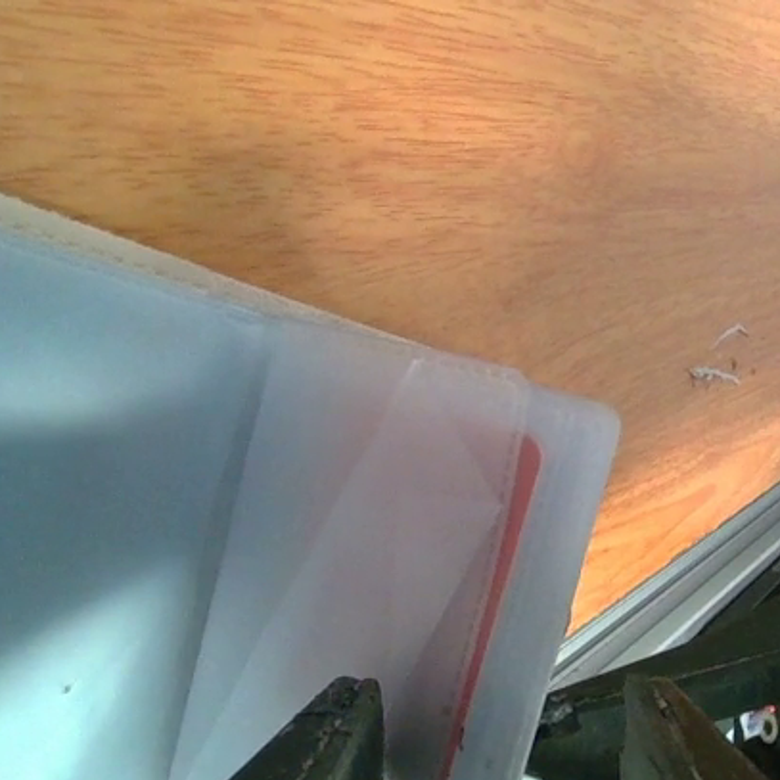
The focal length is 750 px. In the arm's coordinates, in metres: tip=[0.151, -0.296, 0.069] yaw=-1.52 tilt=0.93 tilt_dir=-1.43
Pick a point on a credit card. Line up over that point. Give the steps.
Credit card: pixel (501, 577)
Where the gripper would land: (466, 700)
Gap right in the image ≈ 0.006 m
Gap up in the image ≈ 0.016 m
Image right, in the arm's axes = (cos(yaw), sin(yaw)) = (cos(-1.52), sin(-1.52)) = (0.051, -0.999)
Image up, in the arm's axes = (-sin(yaw), cos(yaw)) = (0.999, 0.051)
Move = gap right · image right + gap up · image up = 0.006 · (0.051, -0.999) + 0.016 · (0.999, 0.051) = (0.016, -0.005) m
Target = tip + move = (0.151, -0.296) + (0.016, -0.005) = (0.167, -0.301) m
Length of the move = √(0.016² + (-0.005)²) = 0.017 m
Lined up before moving (within 0.02 m)? 0.017 < 0.02, so yes
